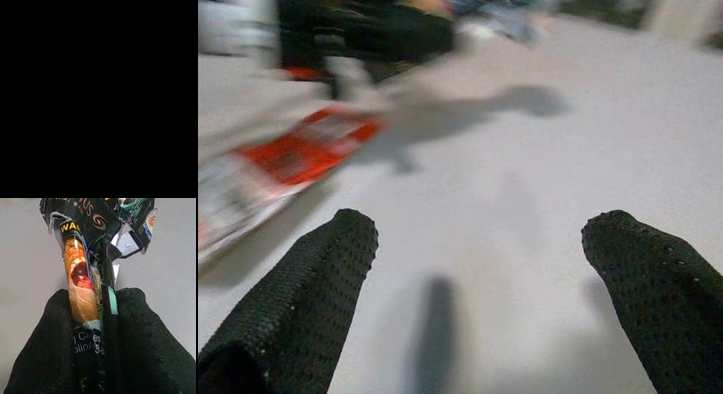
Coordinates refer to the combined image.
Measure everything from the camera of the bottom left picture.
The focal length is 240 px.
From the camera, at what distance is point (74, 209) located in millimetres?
105

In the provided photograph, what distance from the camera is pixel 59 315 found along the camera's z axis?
7.3cm

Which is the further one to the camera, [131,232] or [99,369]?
[131,232]

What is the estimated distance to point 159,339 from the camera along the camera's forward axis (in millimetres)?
67

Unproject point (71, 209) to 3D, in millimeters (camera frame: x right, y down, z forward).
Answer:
(-12, -38, 104)

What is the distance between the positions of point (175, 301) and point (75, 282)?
5.32 inches

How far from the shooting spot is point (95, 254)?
0.11 m

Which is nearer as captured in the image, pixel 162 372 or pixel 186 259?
pixel 162 372

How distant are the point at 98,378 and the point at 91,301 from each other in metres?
0.02

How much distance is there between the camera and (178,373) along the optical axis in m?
0.06

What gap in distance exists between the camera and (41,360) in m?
0.06

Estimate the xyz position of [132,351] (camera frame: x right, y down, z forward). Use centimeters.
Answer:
(0.9, 1.5, 6.9)

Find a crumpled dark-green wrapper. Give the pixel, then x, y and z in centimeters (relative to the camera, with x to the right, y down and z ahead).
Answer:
(98, 208), at (0.0, -4.0, 11.0)

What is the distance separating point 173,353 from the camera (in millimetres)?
65

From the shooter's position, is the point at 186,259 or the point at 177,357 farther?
the point at 186,259

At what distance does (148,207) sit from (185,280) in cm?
10.7

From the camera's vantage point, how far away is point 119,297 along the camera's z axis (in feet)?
0.28

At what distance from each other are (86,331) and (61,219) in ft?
0.18
